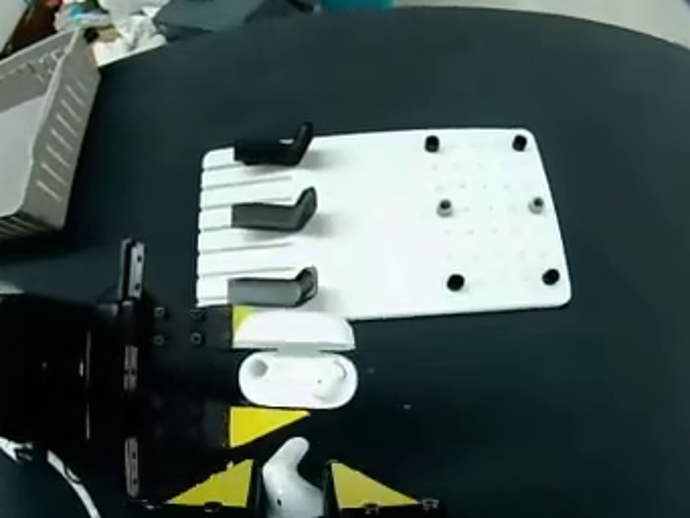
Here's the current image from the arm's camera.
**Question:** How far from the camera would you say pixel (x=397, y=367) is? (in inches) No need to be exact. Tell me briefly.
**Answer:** Measured from the camera, pixel (x=397, y=367) is 12 inches away.

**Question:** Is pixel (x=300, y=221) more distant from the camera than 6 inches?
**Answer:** yes

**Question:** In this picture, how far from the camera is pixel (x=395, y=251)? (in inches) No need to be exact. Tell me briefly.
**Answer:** The camera depth at pixel (x=395, y=251) is 13 inches.

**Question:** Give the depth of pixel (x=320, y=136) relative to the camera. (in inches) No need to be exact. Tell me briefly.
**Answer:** Pixel (x=320, y=136) sits 15 inches from the camera.

